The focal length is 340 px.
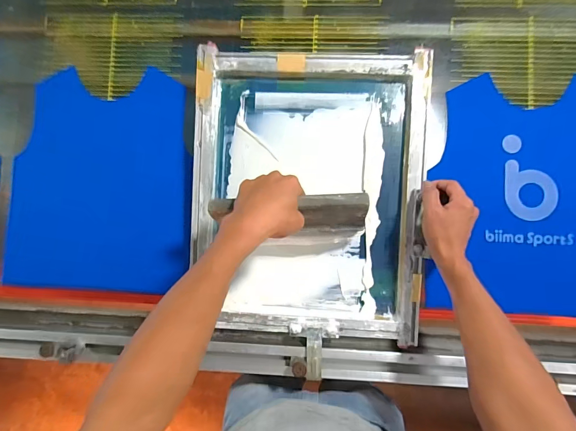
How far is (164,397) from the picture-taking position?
33.3 cm

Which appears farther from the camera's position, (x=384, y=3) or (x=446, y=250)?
(x=384, y=3)

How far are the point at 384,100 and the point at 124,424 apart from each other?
57.6 centimetres

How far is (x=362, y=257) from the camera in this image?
0.604 metres

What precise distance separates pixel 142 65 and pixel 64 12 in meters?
0.195

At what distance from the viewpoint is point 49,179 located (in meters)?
0.663

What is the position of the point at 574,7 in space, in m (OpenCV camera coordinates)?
(0.509, -0.370, 0.606)

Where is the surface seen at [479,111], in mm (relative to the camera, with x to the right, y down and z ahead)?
(341, -185, 606)

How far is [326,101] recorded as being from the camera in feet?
1.972

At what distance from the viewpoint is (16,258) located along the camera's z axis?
2.166ft

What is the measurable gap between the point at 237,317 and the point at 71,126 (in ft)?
1.603

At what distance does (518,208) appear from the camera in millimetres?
599

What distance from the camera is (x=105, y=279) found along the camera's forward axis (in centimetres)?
70.9

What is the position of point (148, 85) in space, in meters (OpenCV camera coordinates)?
(-0.269, -0.250, 0.657)

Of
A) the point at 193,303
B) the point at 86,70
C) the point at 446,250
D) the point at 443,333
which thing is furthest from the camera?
the point at 86,70

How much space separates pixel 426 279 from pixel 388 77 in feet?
1.175

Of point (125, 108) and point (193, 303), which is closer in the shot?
point (193, 303)

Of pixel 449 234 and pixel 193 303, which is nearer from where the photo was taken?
pixel 193 303

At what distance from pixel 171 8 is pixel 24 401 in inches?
62.20

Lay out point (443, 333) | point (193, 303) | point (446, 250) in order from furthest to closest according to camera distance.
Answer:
point (443, 333)
point (446, 250)
point (193, 303)

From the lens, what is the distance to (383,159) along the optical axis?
1.945 feet

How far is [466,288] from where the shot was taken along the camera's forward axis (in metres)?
0.452

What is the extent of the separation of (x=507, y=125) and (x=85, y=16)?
2.690 ft
